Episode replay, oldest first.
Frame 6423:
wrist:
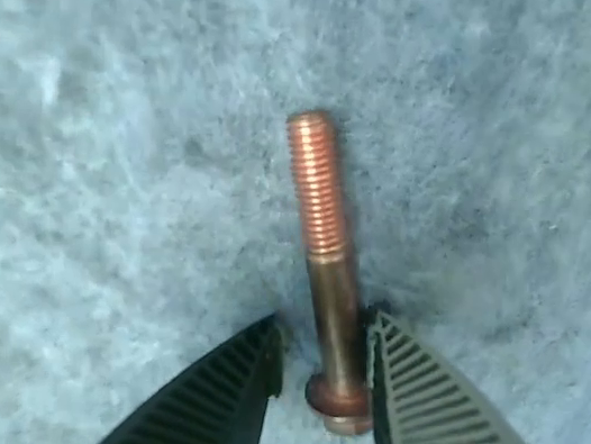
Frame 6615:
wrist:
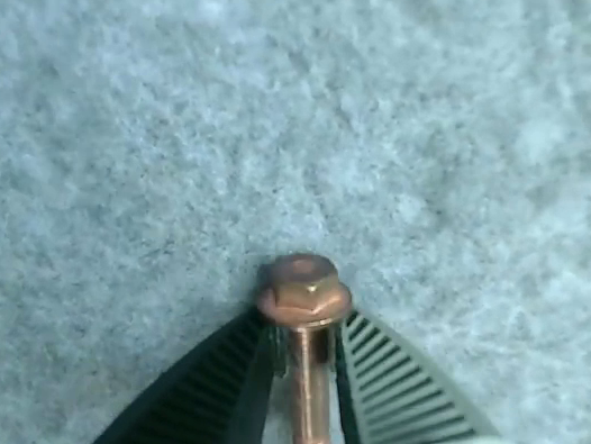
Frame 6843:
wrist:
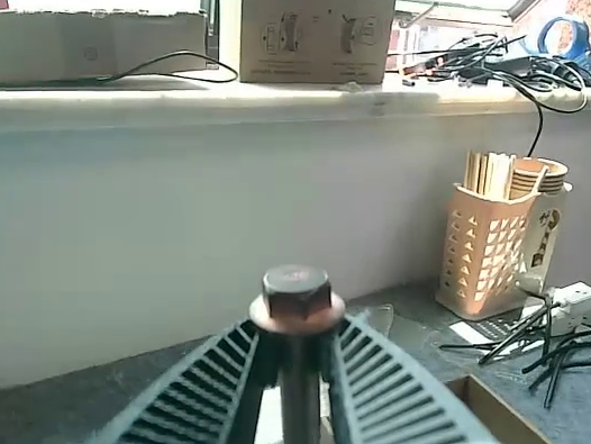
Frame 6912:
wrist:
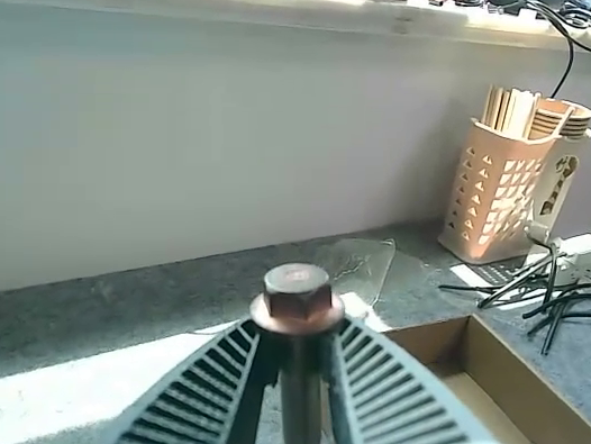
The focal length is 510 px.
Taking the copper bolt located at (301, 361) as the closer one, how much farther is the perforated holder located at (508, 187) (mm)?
444 mm.
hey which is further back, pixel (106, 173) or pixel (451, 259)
Pixel (451, 259).
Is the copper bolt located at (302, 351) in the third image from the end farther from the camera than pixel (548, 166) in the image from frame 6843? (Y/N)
N.
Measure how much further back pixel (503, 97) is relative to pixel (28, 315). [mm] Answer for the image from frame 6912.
143 mm.
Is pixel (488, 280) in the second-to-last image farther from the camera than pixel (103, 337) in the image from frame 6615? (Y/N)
Y.
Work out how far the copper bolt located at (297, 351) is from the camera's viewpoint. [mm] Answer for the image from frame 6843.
115 mm.
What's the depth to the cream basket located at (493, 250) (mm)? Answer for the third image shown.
588 mm.
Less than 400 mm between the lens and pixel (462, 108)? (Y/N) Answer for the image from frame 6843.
N.
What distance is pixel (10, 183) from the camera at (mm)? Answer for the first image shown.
93 mm.
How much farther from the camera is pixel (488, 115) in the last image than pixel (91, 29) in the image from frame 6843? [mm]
181 mm.
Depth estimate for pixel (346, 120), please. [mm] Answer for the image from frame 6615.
103 mm.
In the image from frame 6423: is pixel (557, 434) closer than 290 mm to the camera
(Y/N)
Y.
